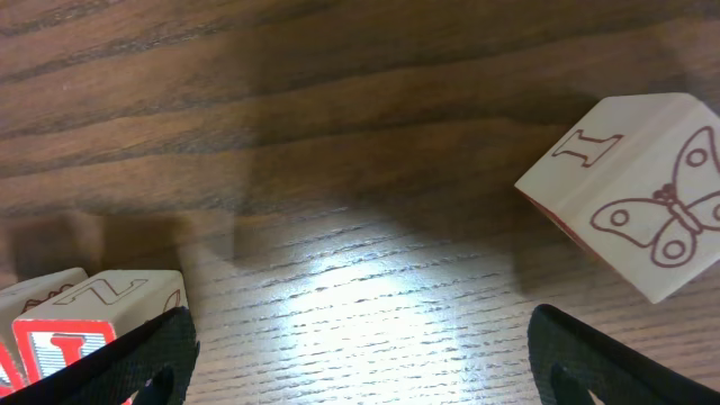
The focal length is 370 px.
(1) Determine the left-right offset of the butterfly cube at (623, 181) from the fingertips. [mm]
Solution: right 49
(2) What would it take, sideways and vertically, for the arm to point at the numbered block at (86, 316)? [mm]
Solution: left 69, up 5
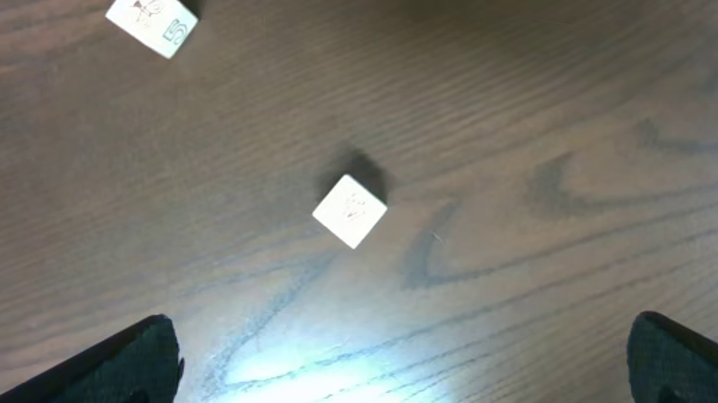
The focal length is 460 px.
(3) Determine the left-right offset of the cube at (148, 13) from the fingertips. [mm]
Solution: left 138
